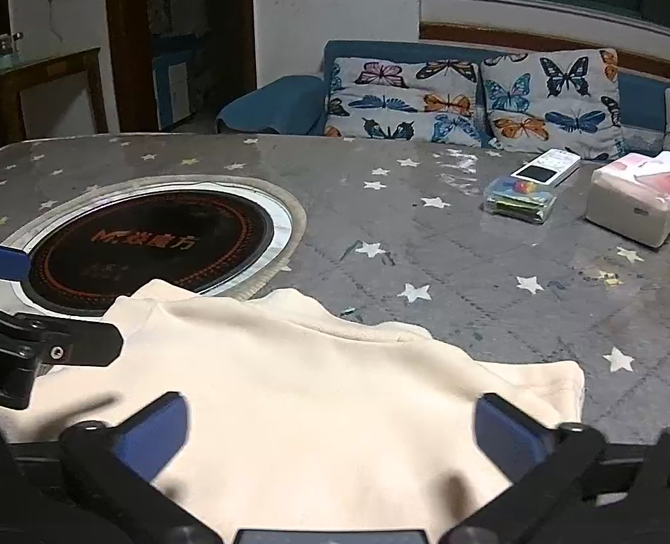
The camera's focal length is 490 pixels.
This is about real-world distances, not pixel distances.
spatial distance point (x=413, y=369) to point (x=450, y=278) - 12.6 cm
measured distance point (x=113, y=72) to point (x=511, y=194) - 256.0 cm
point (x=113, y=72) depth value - 231.4 cm
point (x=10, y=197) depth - 51.9 cm
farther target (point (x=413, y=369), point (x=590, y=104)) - Point (x=590, y=104)
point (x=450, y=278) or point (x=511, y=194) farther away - Point (x=511, y=194)
